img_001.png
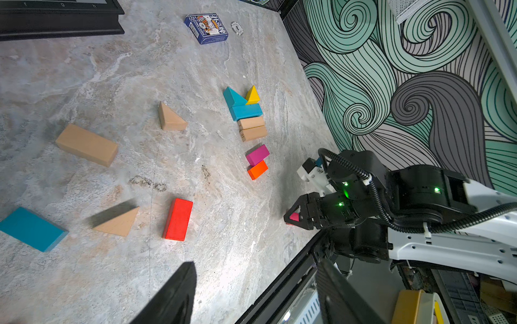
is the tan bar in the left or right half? left
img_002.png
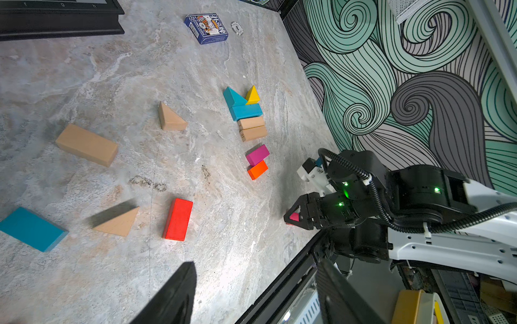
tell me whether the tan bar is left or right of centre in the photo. left
